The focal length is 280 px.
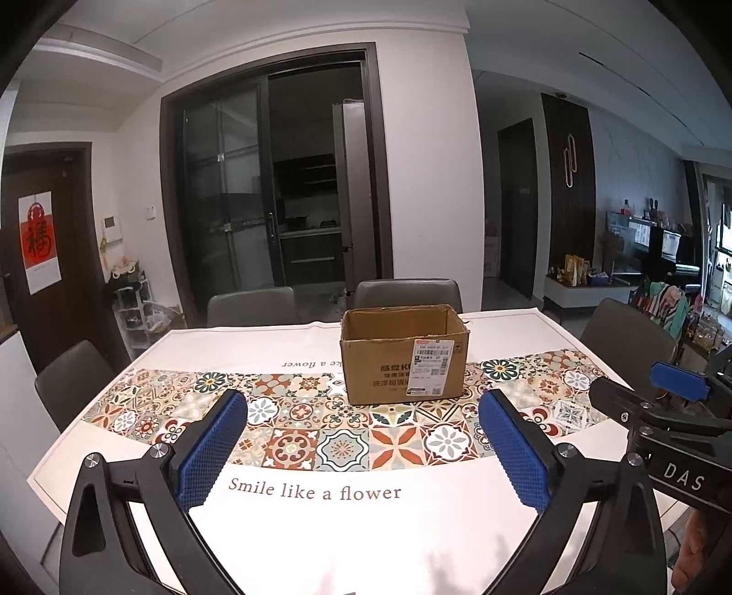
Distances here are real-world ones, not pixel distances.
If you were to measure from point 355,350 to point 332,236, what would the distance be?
125.17 inches

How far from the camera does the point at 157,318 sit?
5.403 feet

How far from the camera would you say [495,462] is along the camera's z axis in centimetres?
36.9

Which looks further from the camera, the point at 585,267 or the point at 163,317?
the point at 585,267

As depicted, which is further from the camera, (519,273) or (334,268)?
(334,268)

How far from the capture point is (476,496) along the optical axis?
31.7cm

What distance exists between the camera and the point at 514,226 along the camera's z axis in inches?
120.50

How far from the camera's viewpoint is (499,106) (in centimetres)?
258.0

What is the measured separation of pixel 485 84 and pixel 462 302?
2.889 meters

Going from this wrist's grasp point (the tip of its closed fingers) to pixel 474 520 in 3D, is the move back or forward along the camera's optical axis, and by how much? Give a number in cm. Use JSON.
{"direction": "forward", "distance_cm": 15.1}

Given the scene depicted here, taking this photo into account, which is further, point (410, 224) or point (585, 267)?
point (585, 267)

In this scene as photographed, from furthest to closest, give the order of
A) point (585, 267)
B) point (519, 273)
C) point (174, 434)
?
1. point (519, 273)
2. point (585, 267)
3. point (174, 434)

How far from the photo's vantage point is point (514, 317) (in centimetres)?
84.8

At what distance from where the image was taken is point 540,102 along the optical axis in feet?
5.830

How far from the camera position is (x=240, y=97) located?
4.424ft

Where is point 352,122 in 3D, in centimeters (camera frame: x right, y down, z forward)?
(-6.9, -121.2, 151.6)

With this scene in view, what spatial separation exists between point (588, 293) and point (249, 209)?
9.642ft

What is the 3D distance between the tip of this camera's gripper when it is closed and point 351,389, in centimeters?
41.0

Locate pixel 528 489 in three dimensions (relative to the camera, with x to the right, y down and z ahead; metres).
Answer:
(0.054, 0.058, 0.066)

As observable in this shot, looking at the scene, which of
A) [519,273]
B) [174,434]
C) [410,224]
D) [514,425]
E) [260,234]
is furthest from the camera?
[519,273]

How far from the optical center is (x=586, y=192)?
2.005 m

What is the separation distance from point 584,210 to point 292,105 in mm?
3563

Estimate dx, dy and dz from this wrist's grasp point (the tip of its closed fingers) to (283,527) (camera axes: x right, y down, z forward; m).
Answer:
(-0.109, 0.265, 0.165)

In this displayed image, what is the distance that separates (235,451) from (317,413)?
7.12 inches

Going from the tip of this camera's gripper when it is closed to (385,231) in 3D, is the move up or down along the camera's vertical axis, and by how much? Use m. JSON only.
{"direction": "up", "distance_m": 0.503}

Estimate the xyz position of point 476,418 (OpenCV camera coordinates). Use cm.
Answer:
(21.3, 20.1, 47.2)

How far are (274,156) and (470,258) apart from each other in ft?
9.914
